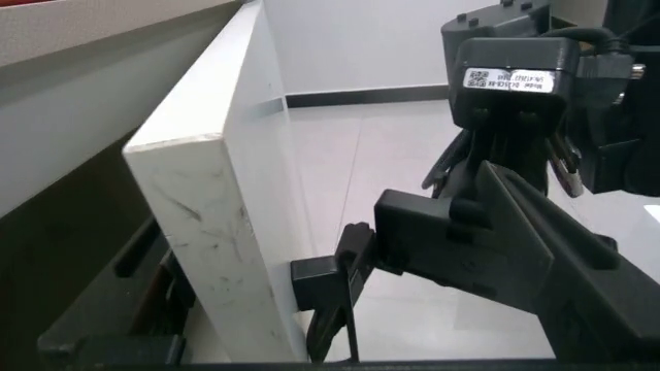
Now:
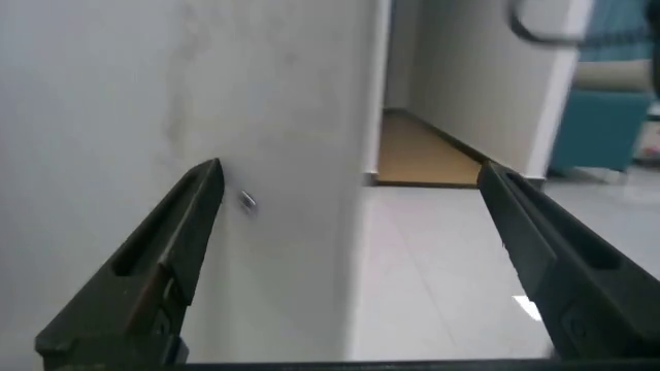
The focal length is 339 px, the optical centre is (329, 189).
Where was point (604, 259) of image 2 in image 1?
on the gripper
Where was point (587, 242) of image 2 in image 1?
on the gripper
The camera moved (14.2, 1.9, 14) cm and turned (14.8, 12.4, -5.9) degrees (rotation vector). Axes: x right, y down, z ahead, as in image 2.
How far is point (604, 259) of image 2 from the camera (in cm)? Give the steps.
Match in image 1: it moves with the camera, so can't triangulate
Estimated depth ≈ 7.9 cm
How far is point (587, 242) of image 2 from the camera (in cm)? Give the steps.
Match in image 1: it moves with the camera, so can't triangulate
Estimated depth ≈ 8.3 cm
